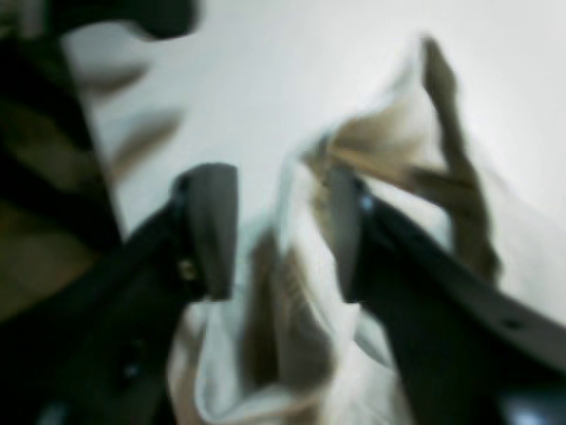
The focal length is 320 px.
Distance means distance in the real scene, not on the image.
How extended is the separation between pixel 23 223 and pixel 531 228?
4.856ft

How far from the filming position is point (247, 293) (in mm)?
214

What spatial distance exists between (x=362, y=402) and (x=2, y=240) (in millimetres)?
1449

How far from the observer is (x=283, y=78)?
0.257 m

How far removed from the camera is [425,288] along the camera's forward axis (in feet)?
0.219

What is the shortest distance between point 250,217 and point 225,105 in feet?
0.309

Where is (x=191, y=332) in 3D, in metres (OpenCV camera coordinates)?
(-0.059, 0.077, 0.207)

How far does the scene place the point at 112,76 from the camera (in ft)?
0.881

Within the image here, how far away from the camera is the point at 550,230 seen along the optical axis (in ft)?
0.706

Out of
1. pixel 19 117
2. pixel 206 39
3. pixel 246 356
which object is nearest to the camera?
pixel 246 356

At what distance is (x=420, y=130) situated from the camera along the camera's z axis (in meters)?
0.238

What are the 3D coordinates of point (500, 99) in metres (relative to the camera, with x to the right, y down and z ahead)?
(0.162, -0.084, 0.240)

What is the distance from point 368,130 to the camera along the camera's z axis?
0.784ft

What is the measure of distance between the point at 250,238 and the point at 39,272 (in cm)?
125.4

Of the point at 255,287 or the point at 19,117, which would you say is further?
the point at 19,117

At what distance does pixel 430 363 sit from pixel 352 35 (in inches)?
10.38

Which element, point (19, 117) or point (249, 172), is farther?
point (19, 117)

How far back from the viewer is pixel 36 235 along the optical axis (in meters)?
1.166

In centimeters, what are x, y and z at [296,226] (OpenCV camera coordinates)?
(0.9, 0.9, 21.4)

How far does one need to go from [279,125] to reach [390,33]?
0.389 ft

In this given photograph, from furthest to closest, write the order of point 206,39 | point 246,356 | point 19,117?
1. point 19,117
2. point 206,39
3. point 246,356

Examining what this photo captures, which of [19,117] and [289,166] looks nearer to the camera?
[289,166]

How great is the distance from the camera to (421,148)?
23.5cm
